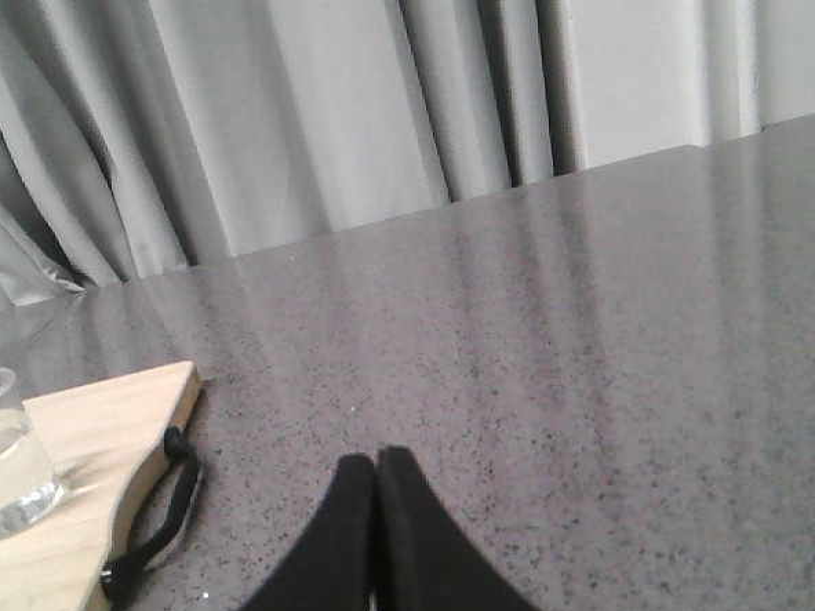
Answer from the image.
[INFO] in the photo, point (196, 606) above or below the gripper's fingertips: Below
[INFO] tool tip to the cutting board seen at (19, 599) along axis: 102 millimetres
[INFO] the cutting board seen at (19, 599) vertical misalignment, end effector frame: Down by 115 millimetres
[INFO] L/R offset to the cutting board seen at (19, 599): Left by 132 millimetres
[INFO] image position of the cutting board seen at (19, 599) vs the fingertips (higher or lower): Lower
